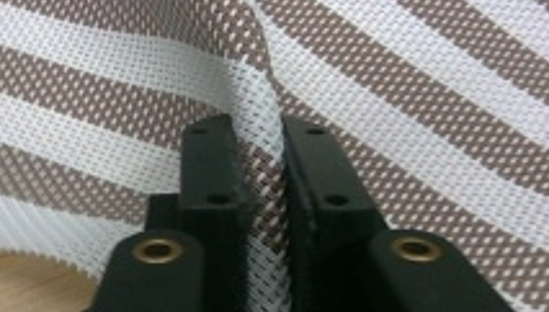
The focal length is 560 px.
Question: Depth to the point at <537, 32>, please. A rough figure will do. Spell it out.
Answer: one hundred sixty-five millimetres

Question: How much more distant from the viewpoint is the point at <462, 78> than the point at <137, 145>? A rough figure will do. Spell it out.
Answer: twenty-four millimetres

Question: What's the distance from my viewpoint to the point at <326, 295>? A rough figure will do. Spell it out.
Answer: eighty-six millimetres

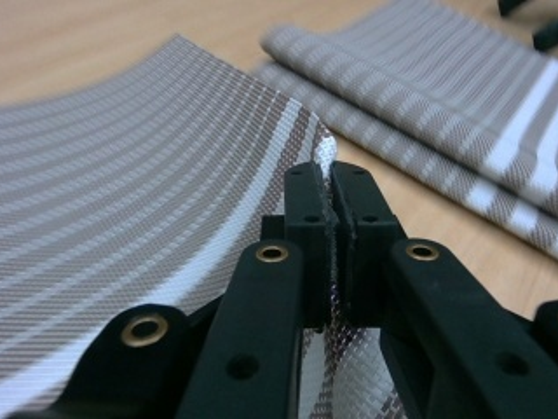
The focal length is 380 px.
Question: Depth to the point at <65, 262>, please. A rough figure will do. Spell it out.
Answer: one hundred sixty-five millimetres

Question: How much more distant from the viewpoint is the point at <79, 213> than the point at <149, 397>? A rough figure will do. Spell it out.
Answer: one hundred thirty-two millimetres

Question: What's the distance from my viewpoint to the point at <117, 180>? A rough figure will do. Spell it out.
Answer: one hundred ninety-seven millimetres

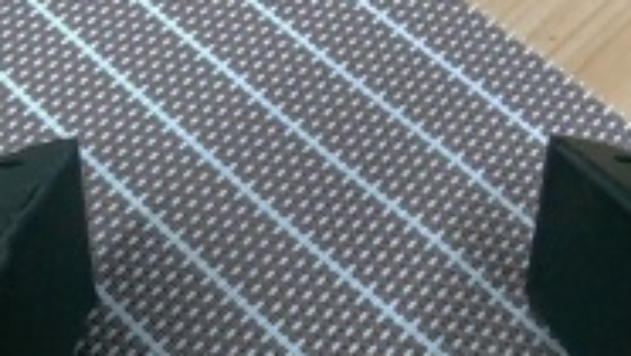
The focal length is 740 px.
Question: Depth to the point at <527, 269>, please. A rough figure will do. Spell it out.
Answer: one hundred ten millimetres

Question: How much more distant from the viewpoint is the point at <154, 157> than the point at <42, 249>? A rough figure will do. Spell it out.
Answer: thirty-five millimetres

Question: What's the distance from my viewpoint to the point at <412, 79>? A rough figure will do. Spell it out.
Answer: one hundred twenty-four millimetres

